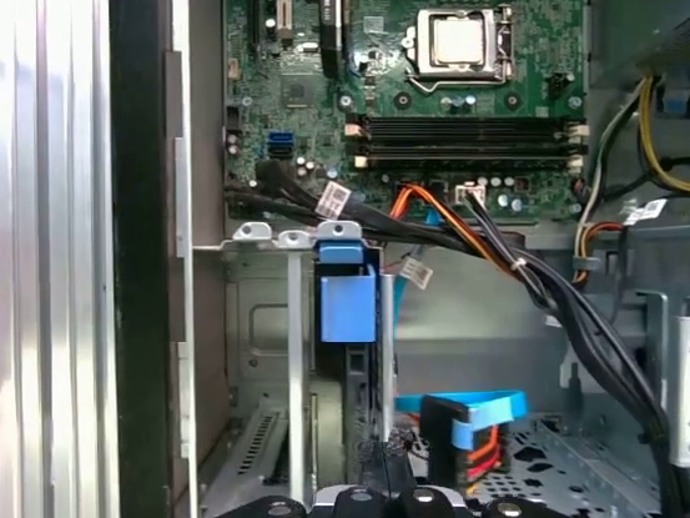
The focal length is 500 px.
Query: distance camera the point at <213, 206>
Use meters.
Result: It's about 0.307 meters away.
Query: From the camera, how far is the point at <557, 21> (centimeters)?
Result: Around 33.4 centimeters.
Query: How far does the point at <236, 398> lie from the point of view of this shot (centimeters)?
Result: About 34.7 centimeters from the camera.
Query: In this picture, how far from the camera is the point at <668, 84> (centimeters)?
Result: 33.6 centimeters.
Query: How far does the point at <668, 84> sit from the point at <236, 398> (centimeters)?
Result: Roughly 37.2 centimeters.
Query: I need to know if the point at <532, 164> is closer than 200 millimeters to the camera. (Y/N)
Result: N
